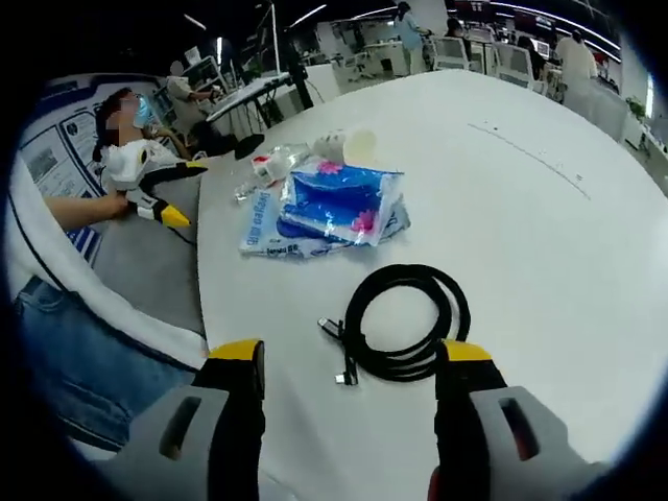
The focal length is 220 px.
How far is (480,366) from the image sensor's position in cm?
6.7

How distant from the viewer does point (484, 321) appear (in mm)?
157

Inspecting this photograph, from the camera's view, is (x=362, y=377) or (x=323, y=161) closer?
(x=362, y=377)

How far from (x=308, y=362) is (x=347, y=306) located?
6.5 centimetres

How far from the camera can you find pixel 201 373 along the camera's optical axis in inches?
2.58

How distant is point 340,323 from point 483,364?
0.127 m

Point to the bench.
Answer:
(544, 240)

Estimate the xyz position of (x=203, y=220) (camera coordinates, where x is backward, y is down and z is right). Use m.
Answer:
(-0.373, -0.047, -0.283)

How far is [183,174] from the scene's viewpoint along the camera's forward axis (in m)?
0.325

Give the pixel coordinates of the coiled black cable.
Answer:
(405, 320)

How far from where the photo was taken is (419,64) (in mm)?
2442

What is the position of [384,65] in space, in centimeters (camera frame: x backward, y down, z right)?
(-341.7, -372.3, 81.8)

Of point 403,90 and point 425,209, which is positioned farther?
point 403,90

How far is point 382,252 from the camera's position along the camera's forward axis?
228 millimetres

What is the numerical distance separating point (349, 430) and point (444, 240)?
8.05 inches

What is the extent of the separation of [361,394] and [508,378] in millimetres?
127

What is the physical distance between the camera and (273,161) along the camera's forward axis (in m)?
0.325

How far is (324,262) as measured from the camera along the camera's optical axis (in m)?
0.239

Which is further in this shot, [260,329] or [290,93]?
[290,93]
